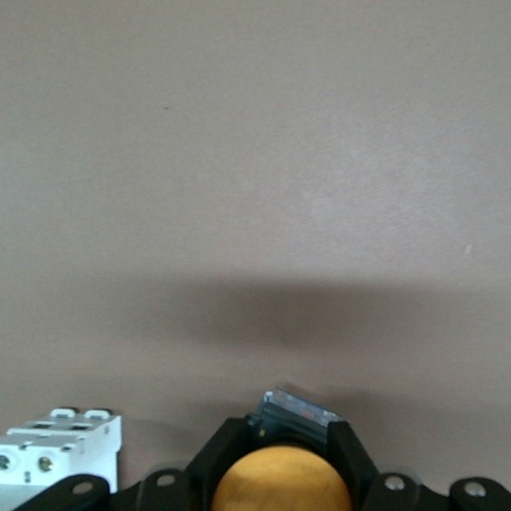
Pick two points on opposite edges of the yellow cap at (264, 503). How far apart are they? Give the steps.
Actual span ≈ 3.3 cm
Endpoints: (213, 503), (350, 503)
Span in pixels = 350 − 213 = 137 px
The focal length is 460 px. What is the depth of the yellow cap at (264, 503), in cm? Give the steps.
Depth = focal length × actual span / span in pixels = 460 × 3.3 / 137 = 11.1 cm
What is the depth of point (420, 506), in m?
0.106
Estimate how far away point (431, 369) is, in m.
0.212
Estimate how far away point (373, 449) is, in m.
0.216
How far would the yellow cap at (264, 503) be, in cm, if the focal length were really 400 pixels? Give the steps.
Depth = focal length × actual span / span in pixels = 400 × 3.3 / 137 = 9.6 cm
